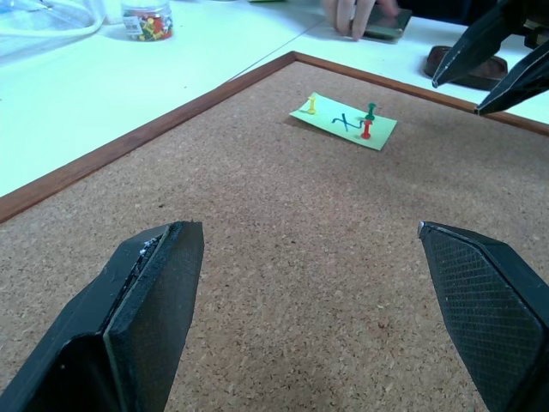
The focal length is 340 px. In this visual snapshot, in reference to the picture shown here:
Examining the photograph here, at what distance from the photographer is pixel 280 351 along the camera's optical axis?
0.13 metres

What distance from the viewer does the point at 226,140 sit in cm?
24.2

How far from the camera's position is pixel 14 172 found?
223mm

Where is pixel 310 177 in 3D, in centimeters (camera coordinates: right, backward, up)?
(2.3, -21.6, 1.9)

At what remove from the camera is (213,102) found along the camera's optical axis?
28.1 cm

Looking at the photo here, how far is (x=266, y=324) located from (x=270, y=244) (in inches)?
1.75

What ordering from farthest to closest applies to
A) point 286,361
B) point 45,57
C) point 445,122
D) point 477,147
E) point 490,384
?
1. point 45,57
2. point 445,122
3. point 477,147
4. point 286,361
5. point 490,384

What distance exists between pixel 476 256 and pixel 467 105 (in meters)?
0.28

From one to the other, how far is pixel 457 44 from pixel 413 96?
10.7 centimetres

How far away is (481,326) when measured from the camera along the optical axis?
0.07m

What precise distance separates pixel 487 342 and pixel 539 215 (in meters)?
0.18

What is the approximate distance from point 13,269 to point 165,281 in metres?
0.13

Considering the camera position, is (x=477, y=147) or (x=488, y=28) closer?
(x=488, y=28)

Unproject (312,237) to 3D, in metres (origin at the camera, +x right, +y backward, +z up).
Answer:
(0.020, -0.178, -0.016)

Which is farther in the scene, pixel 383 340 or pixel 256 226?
pixel 256 226

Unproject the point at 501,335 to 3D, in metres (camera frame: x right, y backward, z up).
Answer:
(0.045, -0.066, -0.026)

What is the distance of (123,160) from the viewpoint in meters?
0.22

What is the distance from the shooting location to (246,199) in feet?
0.65

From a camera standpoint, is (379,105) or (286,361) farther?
(379,105)

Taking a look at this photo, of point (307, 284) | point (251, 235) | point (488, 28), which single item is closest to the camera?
point (307, 284)

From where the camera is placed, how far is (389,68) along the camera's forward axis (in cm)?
39.0

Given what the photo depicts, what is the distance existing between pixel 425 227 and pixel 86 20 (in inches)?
18.16

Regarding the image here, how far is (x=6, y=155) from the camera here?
236 mm
